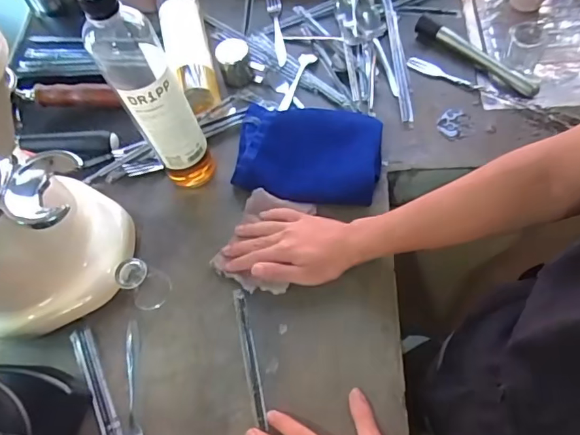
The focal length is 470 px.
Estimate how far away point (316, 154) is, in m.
0.604
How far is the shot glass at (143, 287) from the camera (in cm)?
54.6
